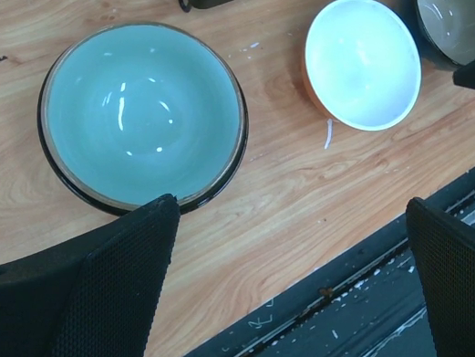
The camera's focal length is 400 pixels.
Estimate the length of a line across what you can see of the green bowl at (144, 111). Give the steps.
Real size ≈ 12.4 cm
Edge pixels: (38, 121), (246, 115)
Size in pixels = √((246 - 38)² + (121 - 115)²) = 208 px
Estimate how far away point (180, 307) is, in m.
0.314
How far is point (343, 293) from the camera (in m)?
0.374
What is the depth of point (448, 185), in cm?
44.3
